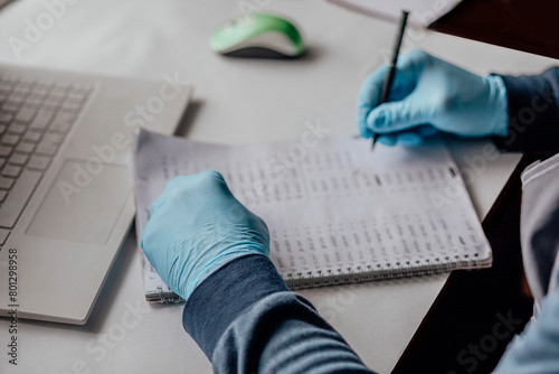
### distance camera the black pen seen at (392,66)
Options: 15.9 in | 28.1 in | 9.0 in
28.1 in

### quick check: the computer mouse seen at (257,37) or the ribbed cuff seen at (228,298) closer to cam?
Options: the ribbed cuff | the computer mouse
the ribbed cuff

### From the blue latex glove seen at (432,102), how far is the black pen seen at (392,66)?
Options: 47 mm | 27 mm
47 mm

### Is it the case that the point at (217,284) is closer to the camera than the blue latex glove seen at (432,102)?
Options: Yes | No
Yes

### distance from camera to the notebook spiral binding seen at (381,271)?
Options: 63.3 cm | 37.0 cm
63.3 cm

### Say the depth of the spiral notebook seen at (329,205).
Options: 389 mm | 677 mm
677 mm

